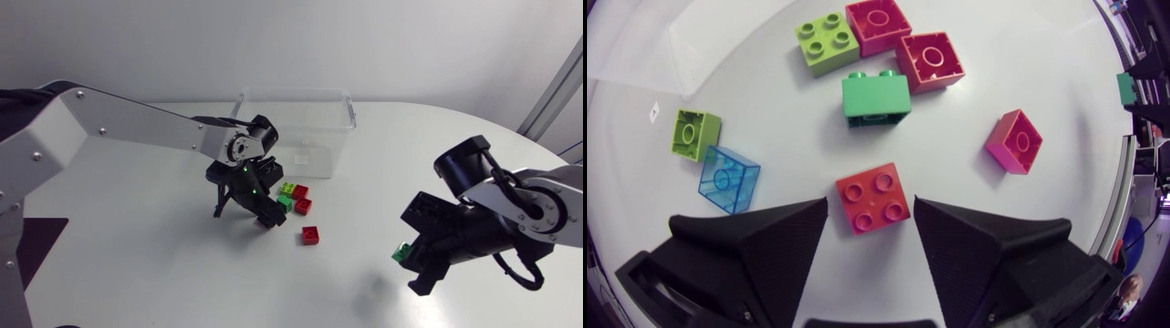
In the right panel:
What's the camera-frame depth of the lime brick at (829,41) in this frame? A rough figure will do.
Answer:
107 millimeters
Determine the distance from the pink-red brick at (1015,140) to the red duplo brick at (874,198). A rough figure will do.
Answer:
98 millimeters
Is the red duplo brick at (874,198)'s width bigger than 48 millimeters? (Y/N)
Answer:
N
